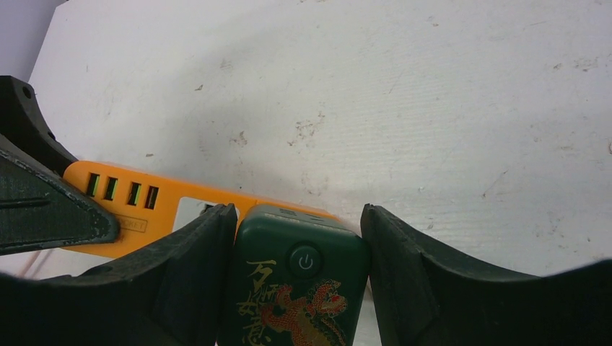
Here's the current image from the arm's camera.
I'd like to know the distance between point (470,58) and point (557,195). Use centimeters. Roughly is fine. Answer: 11cm.
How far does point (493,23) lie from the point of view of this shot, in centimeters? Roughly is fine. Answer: 22cm.
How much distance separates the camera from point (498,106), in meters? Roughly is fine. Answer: 0.20m.
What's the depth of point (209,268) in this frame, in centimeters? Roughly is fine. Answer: 11cm.
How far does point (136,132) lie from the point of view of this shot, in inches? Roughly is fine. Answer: 15in.
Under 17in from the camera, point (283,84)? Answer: Yes.
